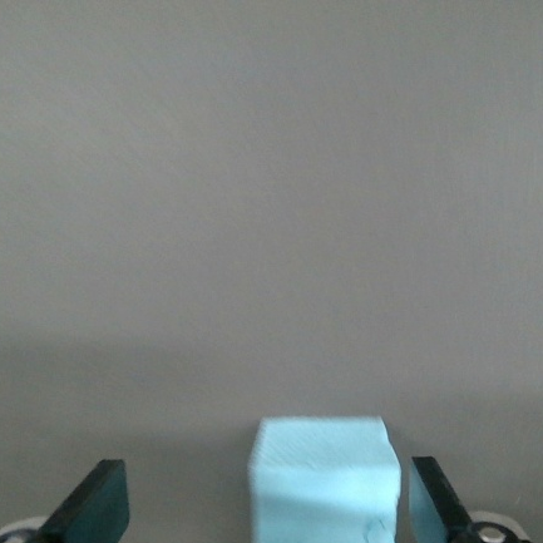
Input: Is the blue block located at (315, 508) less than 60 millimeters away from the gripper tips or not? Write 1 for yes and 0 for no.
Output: 1
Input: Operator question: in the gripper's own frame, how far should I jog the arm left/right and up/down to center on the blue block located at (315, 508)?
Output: 16 millimeters right, 22 millimeters down
